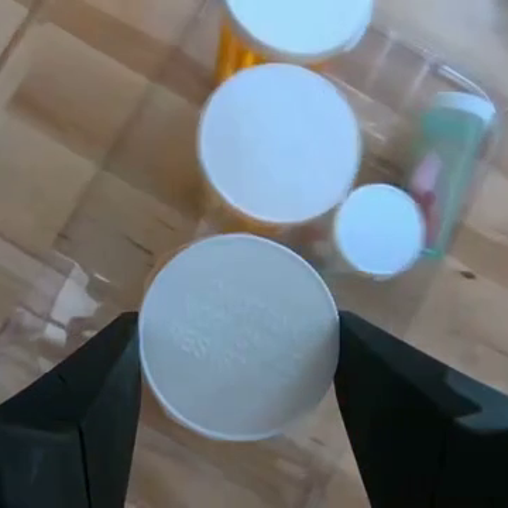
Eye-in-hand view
Q1. How wide should I open the fingers to get around the white cap at 278,127, in millimetres? A rough figure will do.
A1. I'd say 43 millimeters.

Q2. How far does the white cap at 278,127 lie from the point of view of this shot, in millimetres? A rough figure will do.
A2. It's 121 millimeters away.

